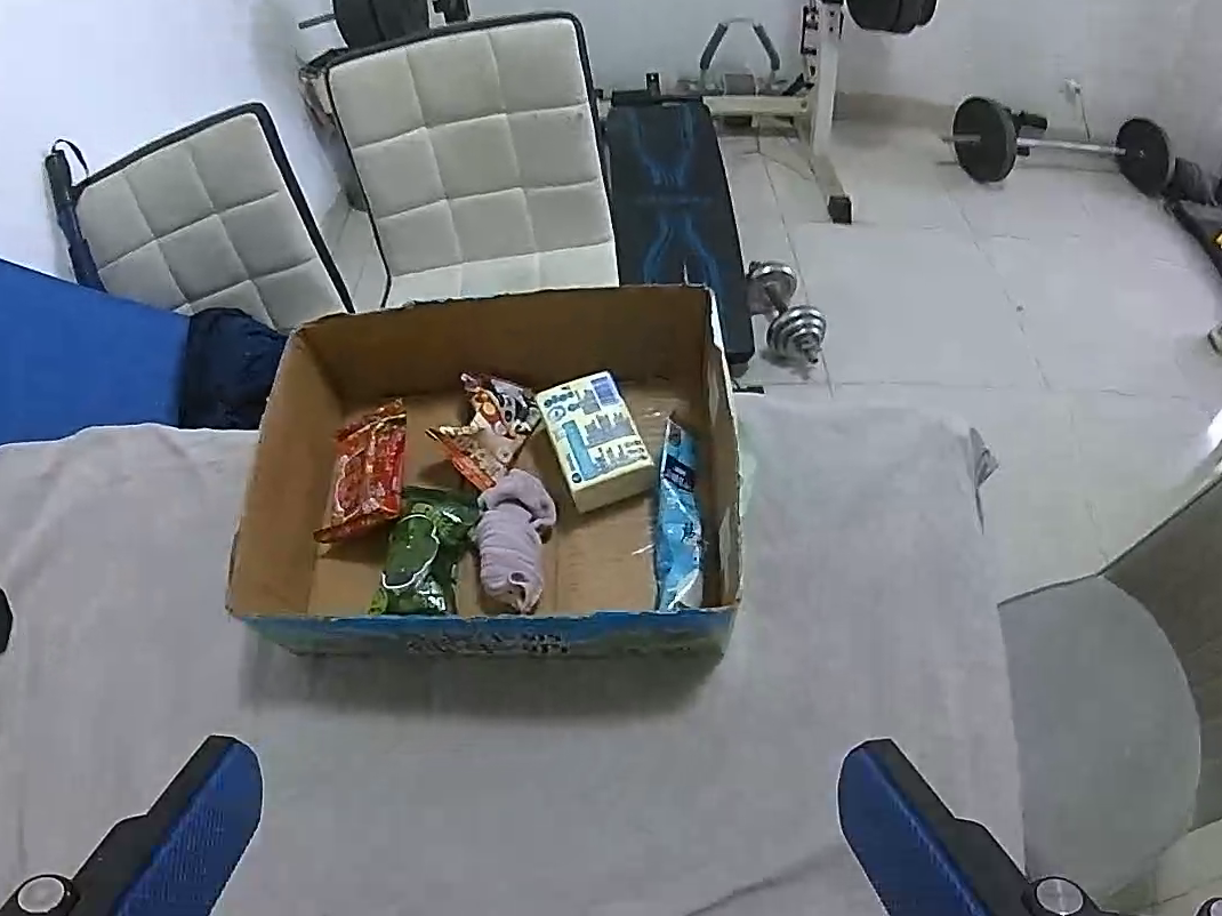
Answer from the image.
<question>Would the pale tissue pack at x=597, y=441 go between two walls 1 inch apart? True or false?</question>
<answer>False</answer>
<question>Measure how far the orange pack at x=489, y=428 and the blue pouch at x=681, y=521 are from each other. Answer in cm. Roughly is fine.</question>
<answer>Around 17 centimetres</answer>
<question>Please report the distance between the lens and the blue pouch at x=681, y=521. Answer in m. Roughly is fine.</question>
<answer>Around 0.50 metres</answer>
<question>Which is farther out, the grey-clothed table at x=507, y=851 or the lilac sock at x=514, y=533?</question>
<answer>The lilac sock</answer>
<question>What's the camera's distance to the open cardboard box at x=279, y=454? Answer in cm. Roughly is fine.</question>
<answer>Around 50 centimetres</answer>
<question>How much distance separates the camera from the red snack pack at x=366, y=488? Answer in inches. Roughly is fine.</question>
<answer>Around 21 inches</answer>
